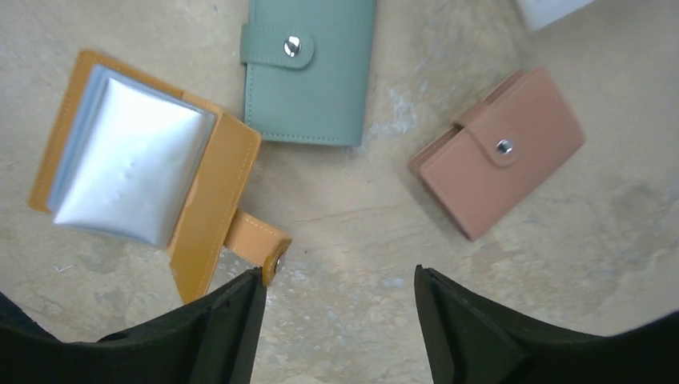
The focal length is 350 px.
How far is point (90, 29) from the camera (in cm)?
20.4
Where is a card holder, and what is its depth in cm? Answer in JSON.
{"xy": [512, 139], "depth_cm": 22.6}
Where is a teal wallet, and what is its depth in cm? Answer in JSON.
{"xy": [305, 36], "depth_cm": 19.4}
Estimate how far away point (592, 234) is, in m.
0.287
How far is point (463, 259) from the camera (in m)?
0.273
